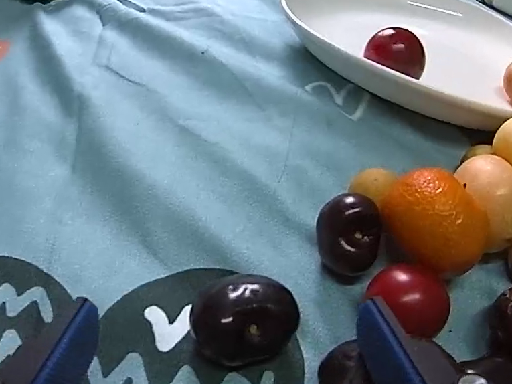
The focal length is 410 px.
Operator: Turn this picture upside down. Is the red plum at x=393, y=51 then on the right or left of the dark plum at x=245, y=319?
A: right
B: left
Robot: B
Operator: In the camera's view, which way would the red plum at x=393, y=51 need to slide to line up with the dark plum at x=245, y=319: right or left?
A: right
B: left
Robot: B
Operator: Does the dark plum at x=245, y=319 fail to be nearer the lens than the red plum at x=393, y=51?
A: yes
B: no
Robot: B
